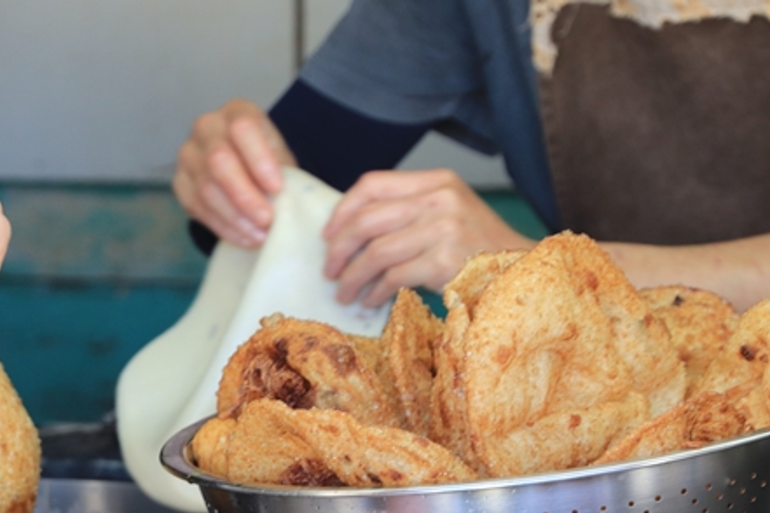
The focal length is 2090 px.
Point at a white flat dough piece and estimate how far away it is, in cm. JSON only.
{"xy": [224, 328], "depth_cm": 161.4}
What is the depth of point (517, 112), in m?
1.816
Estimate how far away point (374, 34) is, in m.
1.896
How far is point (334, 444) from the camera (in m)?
1.103
